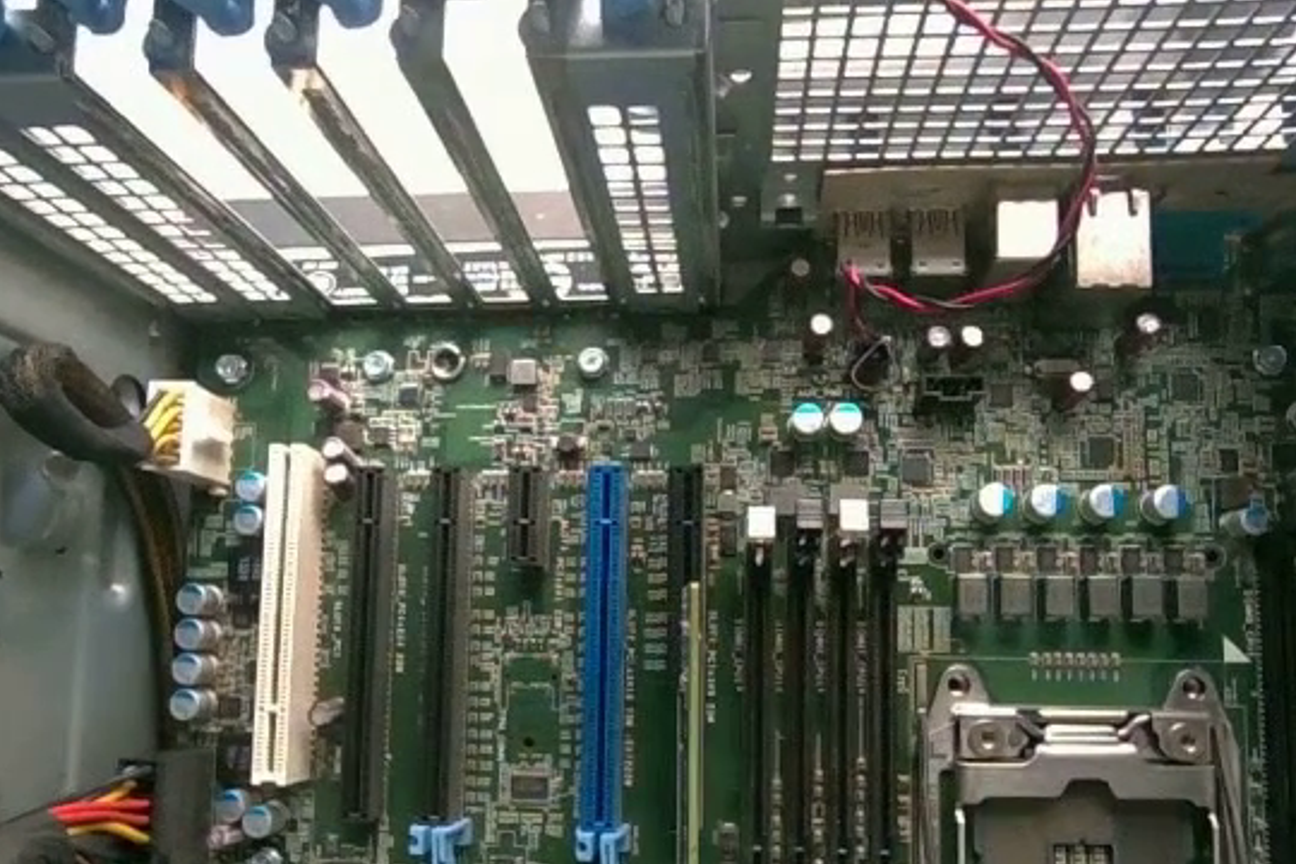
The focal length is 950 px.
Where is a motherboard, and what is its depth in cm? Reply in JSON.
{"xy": [817, 606], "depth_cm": 23.8}
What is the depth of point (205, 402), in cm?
24.4
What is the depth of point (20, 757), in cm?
20.8
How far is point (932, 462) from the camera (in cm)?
24.1
